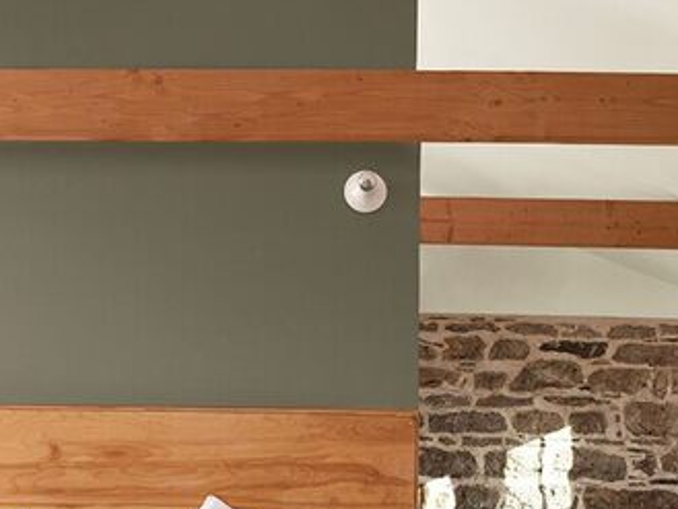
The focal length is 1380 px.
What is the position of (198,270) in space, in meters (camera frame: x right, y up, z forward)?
(-0.49, -0.06, 4.81)

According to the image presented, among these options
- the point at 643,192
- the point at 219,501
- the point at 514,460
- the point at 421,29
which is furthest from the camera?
the point at 514,460

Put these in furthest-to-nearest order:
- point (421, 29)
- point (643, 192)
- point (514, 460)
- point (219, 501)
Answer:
point (514, 460)
point (643, 192)
point (421, 29)
point (219, 501)

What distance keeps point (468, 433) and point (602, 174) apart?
2779 mm

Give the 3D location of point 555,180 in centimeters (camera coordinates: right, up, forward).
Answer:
(122, 42, 780)

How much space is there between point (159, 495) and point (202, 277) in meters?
0.77

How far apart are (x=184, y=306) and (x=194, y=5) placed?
3.51 feet

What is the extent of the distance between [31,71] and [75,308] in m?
0.82

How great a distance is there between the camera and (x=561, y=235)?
305 inches

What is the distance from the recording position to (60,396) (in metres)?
4.79

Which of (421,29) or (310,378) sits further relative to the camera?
(421,29)

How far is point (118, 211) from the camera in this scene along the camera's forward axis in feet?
16.0

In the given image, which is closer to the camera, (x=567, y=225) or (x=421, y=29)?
(x=421, y=29)

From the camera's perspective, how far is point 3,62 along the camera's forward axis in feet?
16.3

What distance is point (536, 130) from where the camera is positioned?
14.9 feet

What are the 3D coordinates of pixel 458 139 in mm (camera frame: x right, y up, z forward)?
(389, 375, 4510)

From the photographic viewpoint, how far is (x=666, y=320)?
31.4 feet

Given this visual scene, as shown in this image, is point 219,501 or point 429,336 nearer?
point 219,501

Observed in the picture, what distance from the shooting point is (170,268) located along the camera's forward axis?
4816 mm

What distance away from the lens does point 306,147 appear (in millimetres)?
4850

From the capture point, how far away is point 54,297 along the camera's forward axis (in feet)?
15.9

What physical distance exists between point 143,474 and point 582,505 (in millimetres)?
5429

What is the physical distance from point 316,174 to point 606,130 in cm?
101
